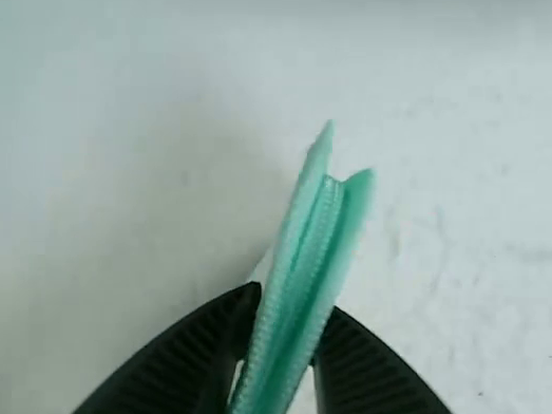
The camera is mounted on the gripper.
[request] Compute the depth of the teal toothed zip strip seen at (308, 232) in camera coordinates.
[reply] About 13 centimetres
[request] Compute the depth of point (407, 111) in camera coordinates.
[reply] About 31 centimetres
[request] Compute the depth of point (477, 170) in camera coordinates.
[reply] About 29 centimetres
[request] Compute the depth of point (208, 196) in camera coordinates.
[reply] About 33 centimetres
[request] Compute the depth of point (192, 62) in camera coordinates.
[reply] About 35 centimetres
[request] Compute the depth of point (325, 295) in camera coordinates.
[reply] About 13 centimetres
